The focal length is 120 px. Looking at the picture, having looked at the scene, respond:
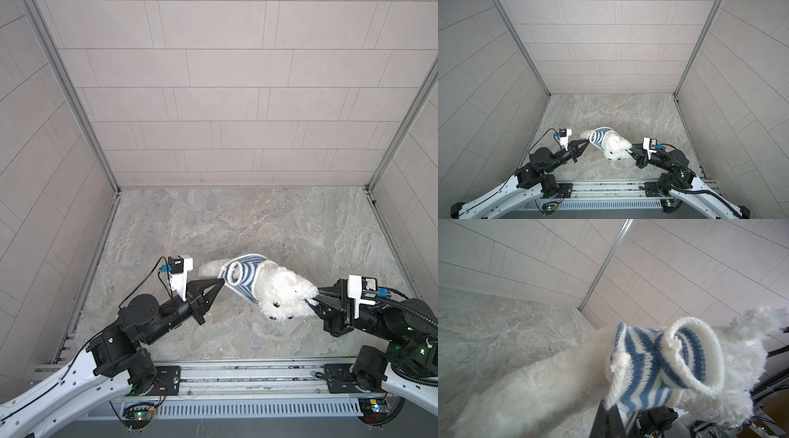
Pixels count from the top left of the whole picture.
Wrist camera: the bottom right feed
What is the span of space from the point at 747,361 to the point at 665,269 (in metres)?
0.71

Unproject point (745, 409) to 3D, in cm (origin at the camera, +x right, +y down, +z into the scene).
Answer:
(13.1, 6.5, 11.6)

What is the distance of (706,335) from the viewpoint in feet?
0.32

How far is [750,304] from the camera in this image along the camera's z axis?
539 mm

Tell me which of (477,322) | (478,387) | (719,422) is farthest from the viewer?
(477,322)

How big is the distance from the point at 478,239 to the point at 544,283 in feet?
0.90

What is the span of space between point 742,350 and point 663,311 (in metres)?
0.65

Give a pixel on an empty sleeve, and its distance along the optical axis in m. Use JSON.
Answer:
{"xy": [694, 355], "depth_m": 0.103}

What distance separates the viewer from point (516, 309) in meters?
0.55

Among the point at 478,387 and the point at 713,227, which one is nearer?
the point at 478,387

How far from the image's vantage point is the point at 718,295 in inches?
23.13

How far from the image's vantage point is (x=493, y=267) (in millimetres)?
485

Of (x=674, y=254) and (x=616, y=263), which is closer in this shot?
(x=674, y=254)

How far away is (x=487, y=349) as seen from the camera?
1.170ft

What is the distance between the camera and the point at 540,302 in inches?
28.48

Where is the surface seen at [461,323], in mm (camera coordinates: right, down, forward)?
(-436, -36, 366)

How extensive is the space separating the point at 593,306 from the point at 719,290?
28.90 inches

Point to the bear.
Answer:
(529, 390)

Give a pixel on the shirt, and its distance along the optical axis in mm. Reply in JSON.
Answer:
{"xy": [639, 370], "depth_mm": 100}

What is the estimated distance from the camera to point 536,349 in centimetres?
45.5
